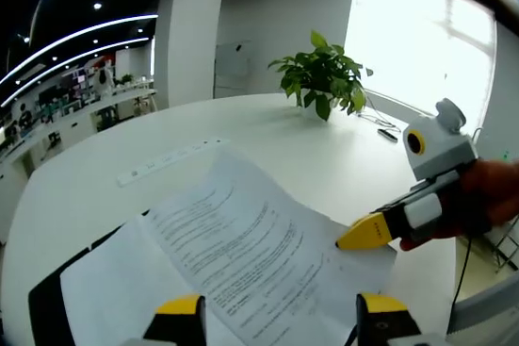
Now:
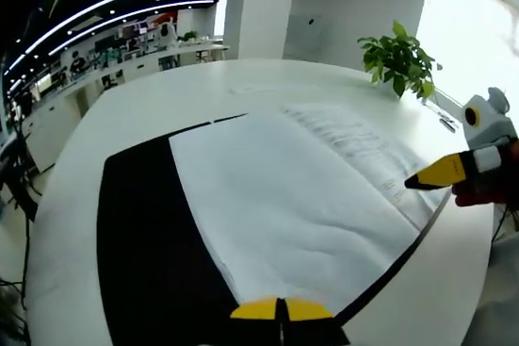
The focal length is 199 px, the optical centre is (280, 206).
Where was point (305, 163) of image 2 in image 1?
hidden
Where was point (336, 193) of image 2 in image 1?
out of view
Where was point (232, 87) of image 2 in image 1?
[122, 172]
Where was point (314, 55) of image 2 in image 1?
[244, 83]
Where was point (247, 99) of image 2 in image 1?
[128, 194]
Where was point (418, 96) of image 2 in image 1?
[349, 112]
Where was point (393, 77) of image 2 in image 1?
[314, 99]
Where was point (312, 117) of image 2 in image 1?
[184, 216]
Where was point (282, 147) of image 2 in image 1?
[140, 290]
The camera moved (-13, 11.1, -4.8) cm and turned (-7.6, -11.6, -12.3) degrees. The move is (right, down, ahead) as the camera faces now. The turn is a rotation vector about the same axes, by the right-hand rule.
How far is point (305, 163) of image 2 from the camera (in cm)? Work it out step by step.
Match in image 1: hidden, so can't triangulate
Depth by eye ≈ 22.7 cm
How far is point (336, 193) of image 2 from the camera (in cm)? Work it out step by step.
Match in image 1: out of view, so can't triangulate
Depth by eye ≈ 20.0 cm
